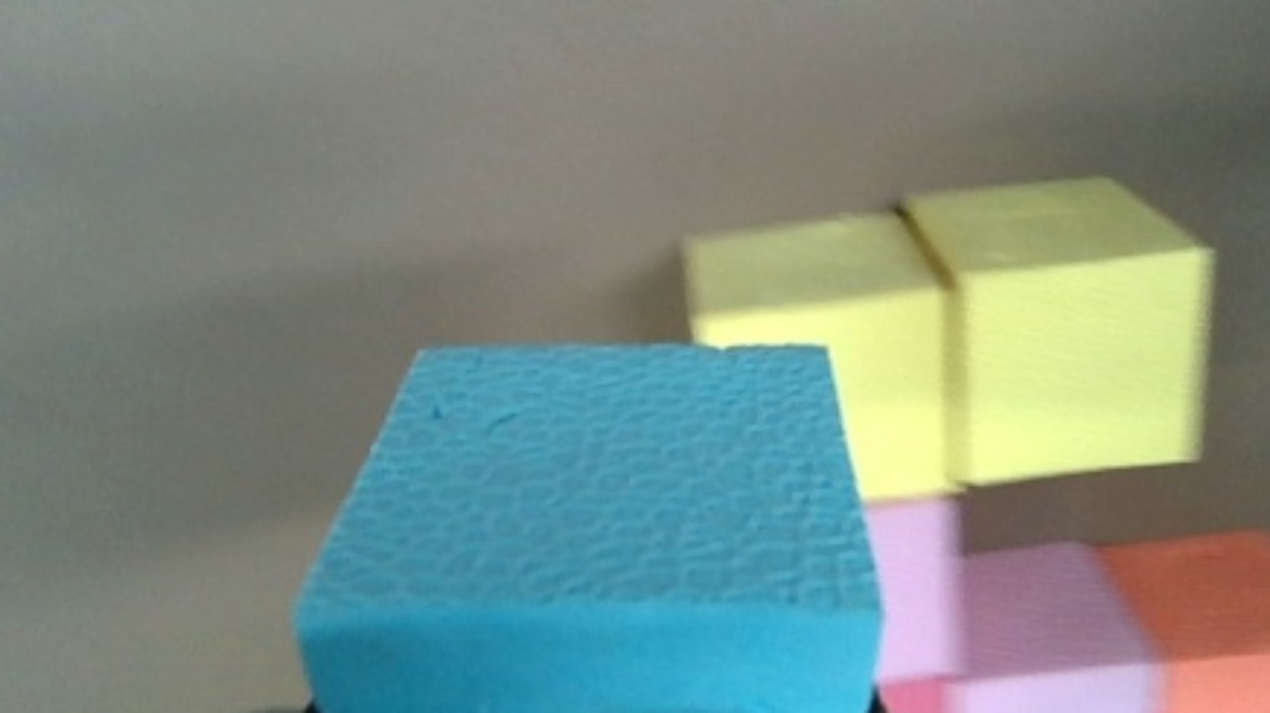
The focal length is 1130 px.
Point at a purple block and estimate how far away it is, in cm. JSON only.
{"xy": [1061, 685], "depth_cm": 32.2}
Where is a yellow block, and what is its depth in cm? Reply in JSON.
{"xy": [1079, 307], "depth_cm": 27.2}
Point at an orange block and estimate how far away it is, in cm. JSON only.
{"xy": [1268, 664], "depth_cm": 32.4}
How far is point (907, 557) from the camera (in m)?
0.300
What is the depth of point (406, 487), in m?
0.131
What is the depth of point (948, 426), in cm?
28.6
